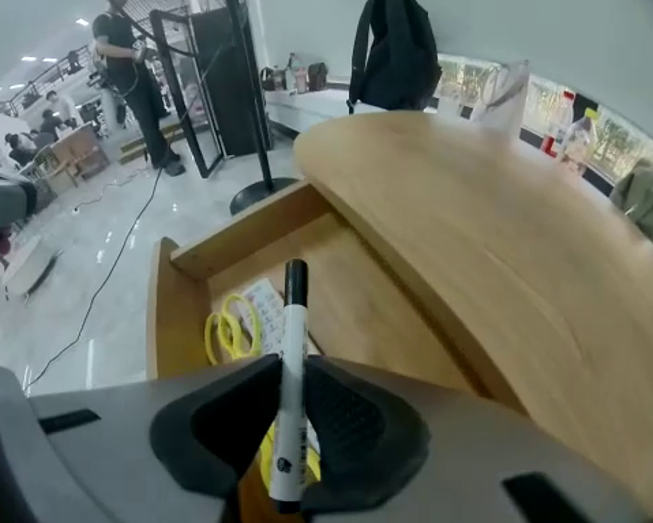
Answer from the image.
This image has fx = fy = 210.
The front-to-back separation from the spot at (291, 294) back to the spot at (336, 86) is 106.3 centimeters.
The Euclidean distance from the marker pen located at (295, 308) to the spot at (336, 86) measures 165.2 centimeters.
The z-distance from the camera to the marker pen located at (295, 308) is 12.4 centimeters.
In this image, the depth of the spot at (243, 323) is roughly 21.4 centimeters.
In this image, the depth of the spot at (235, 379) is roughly 7.1 centimeters.
